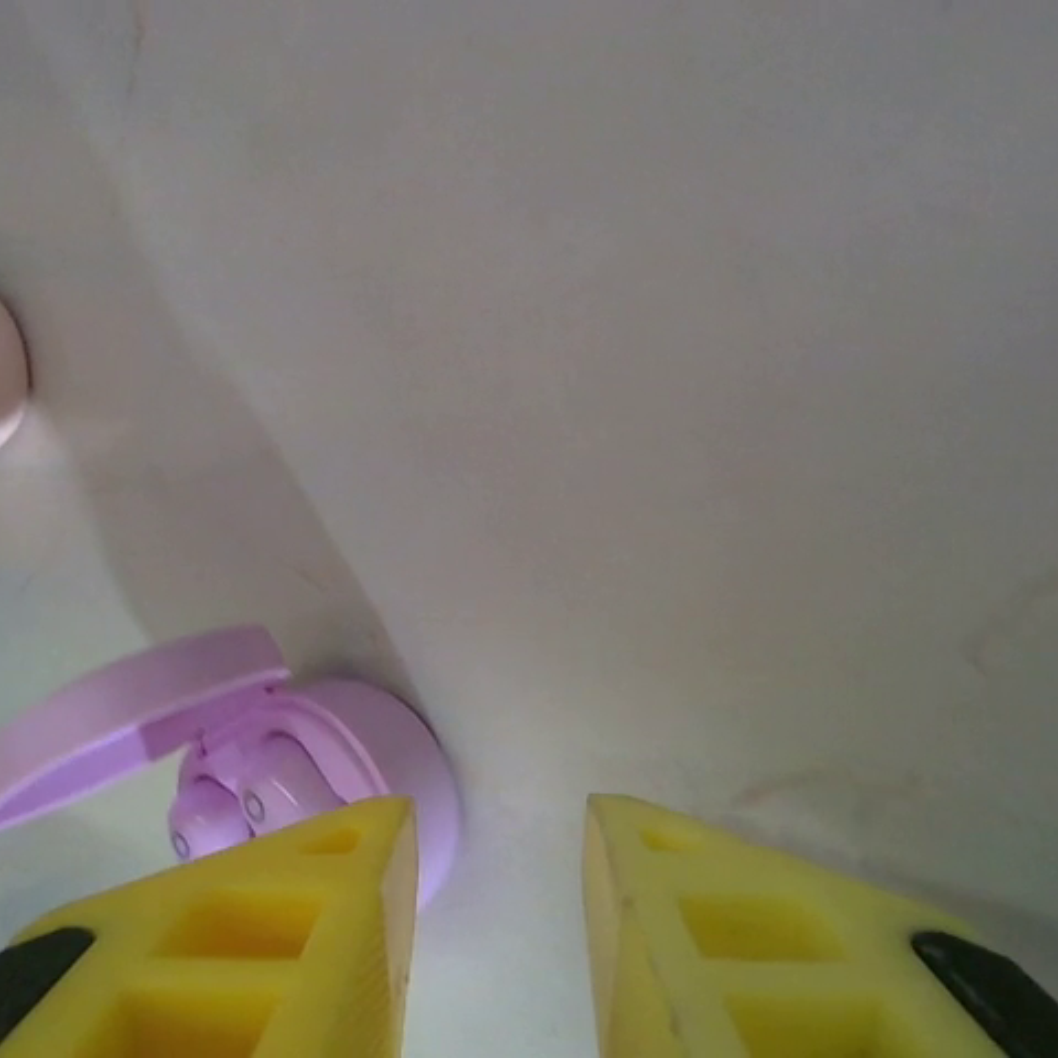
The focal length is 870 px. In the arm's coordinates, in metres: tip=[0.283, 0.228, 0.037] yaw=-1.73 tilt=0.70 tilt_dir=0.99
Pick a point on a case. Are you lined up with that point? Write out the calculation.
Case: pixel (373, 761)
Spot straight below the gripper: (615, 757)
Gap right in the image: about -0.031 m
Gap up in the image: about -0.004 m
Image right, in the arm's axes = (cos(yaw), sin(yaw)) = (cos(-1.73), sin(-1.73)) = (-0.159, -0.987)
Image up, in the arm's axes = (-sin(yaw), cos(yaw)) = (0.987, -0.159)
Move = gap right * image right + gap up * image up = -0.031 * (-0.159, -0.987) + (-0.004) * (0.987, -0.159) = (0.001, 0.031) m
Goal = tip + move = (0.283, 0.228) + (0.001, 0.031) = (0.284, 0.259) m
Length of the move = sqrt(0.001^2 + 0.031^2) = 0.031 m
Lined up (within 0.02 m)? 0.031 >= 0.02, so no
